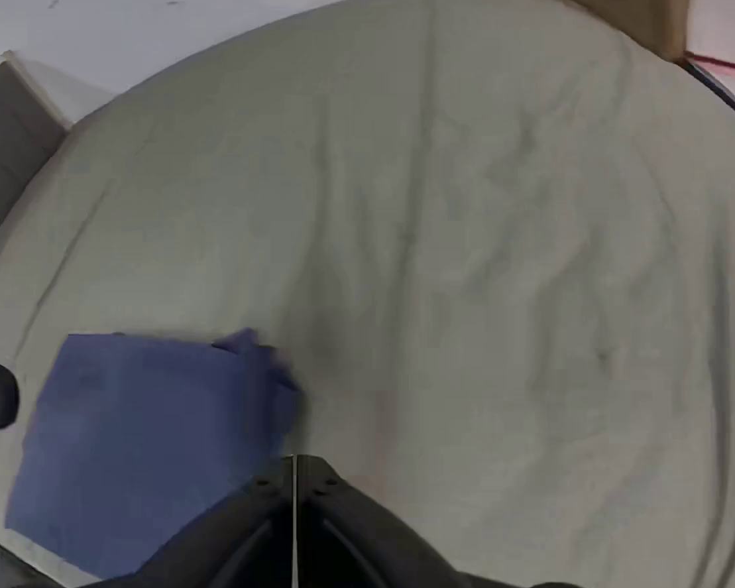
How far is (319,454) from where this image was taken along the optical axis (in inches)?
8.35

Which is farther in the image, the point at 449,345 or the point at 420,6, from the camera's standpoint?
the point at 420,6

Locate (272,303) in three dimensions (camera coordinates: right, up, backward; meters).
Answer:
(-0.073, -0.007, -0.283)

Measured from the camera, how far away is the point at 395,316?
25.5 cm

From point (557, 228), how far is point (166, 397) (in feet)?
1.02

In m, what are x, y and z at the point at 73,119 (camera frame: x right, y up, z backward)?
(-0.987, 0.637, -0.944)

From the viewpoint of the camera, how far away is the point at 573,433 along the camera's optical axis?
19.0 centimetres

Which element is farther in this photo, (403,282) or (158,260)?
(158,260)

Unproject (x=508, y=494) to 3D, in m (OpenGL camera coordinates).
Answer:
(0.081, -0.106, -0.180)

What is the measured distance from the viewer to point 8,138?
0.68m

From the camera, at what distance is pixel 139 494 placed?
189 mm

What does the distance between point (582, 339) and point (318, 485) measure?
0.665 feet

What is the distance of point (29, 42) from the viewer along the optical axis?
66.6 centimetres

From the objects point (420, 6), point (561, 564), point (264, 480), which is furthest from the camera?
point (420, 6)

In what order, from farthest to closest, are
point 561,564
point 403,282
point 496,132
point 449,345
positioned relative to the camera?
point 496,132, point 403,282, point 449,345, point 561,564

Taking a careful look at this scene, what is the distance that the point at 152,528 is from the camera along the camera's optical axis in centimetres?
17.7

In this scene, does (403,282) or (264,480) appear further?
(403,282)

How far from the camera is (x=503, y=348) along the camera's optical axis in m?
0.23

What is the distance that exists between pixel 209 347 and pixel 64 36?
1222 mm

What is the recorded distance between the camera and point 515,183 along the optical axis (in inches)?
11.82

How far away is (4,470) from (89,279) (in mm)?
251

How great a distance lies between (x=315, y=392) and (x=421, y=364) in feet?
0.23
